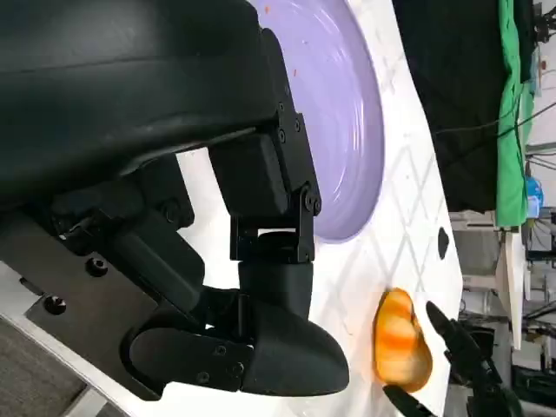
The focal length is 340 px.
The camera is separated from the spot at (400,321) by 0.373 metres.
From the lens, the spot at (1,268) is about 0.128 metres away.
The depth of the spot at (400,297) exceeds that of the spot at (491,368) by 0.067 metres.
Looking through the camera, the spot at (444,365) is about 0.595 metres away.
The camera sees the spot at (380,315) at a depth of 0.379 metres.
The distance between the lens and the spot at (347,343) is 0.332 metres.
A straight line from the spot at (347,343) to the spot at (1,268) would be 0.286 metres long.
